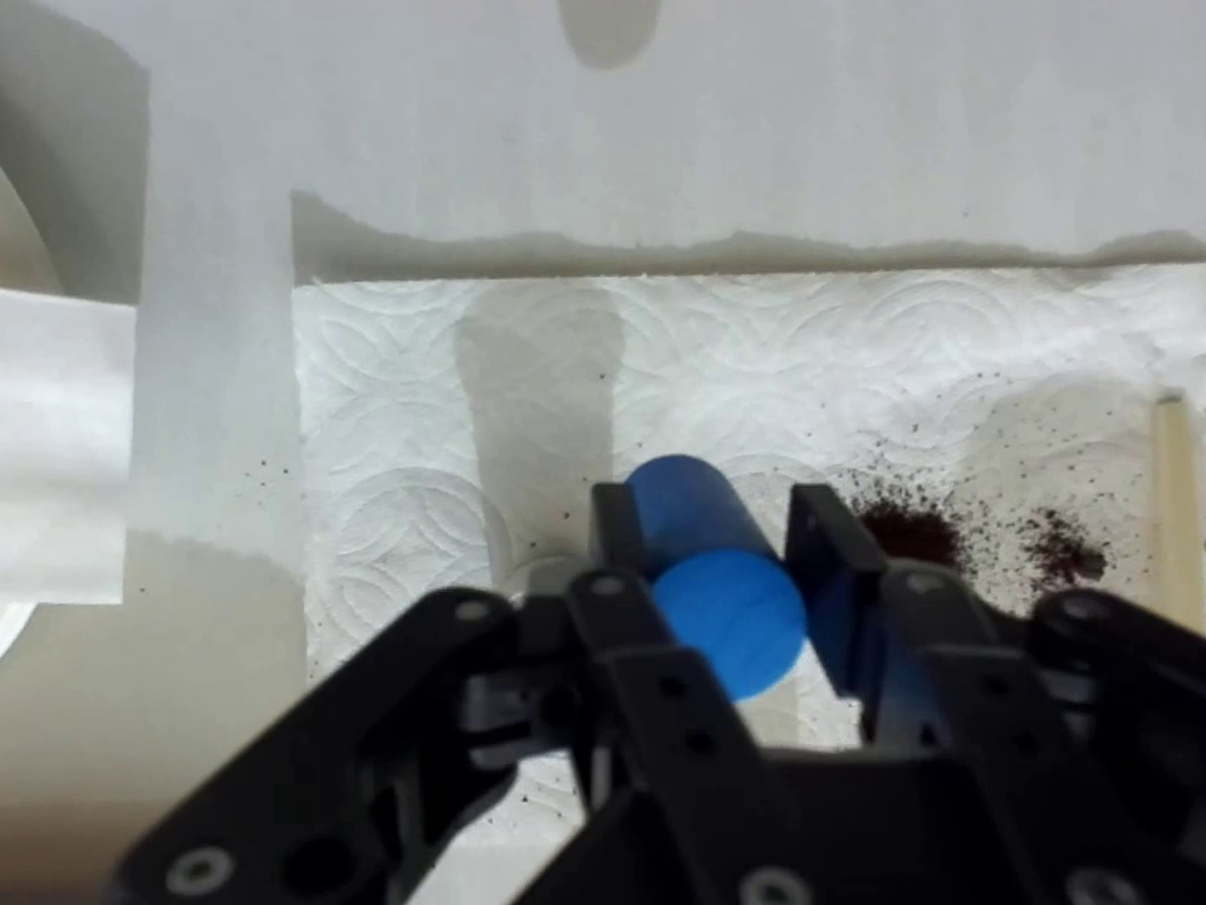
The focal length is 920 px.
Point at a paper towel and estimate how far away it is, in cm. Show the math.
Position in the image: (962, 385)
Edges: (305, 482), (1148, 447)
Apparent size = sqrt((1148 - 305)**2 + (482 - 447)**2) = 844 px
Physical size ~ 25.9 cm
Distance = focal length * physical size / apparent size = 920 * 25.9 / 844 = 28.2 cm
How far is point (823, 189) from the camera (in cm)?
27.0
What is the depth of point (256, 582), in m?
0.277
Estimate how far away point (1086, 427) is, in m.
0.286
